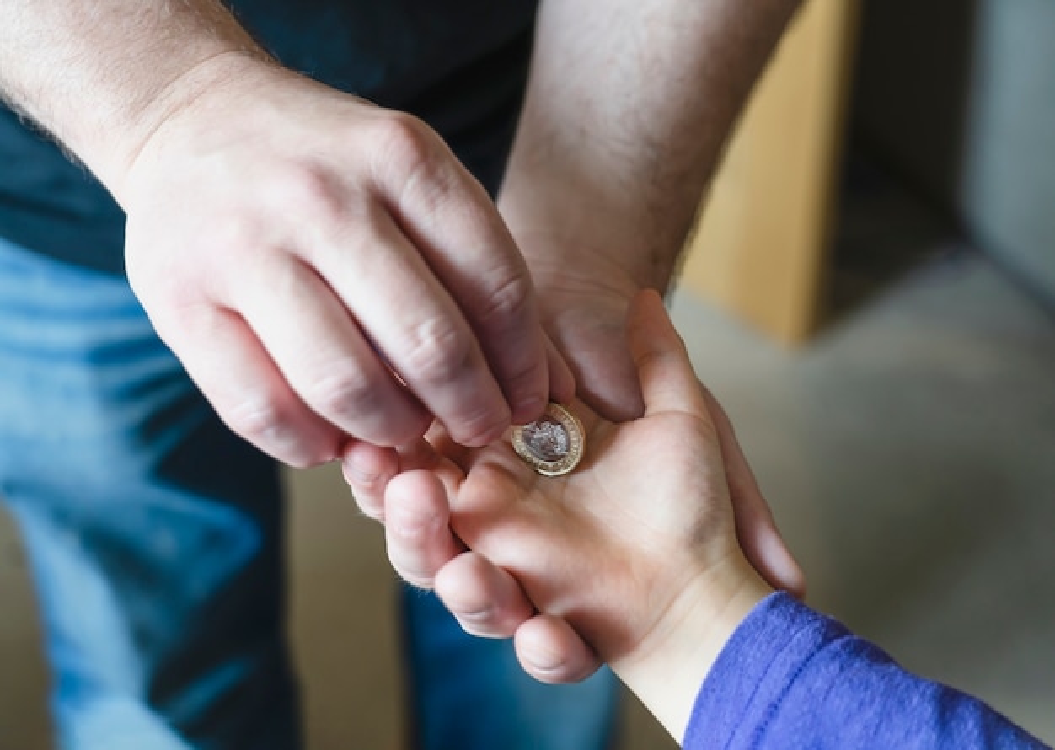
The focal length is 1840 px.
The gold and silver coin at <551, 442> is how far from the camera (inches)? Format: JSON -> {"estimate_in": 23.1}
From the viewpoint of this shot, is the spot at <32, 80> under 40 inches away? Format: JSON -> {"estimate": true}
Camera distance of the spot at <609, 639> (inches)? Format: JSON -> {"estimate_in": 22.8}
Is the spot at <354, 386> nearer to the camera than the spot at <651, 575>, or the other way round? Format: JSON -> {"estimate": "spot at <354, 386>"}
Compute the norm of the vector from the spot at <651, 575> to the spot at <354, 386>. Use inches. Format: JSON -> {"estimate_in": 5.5}
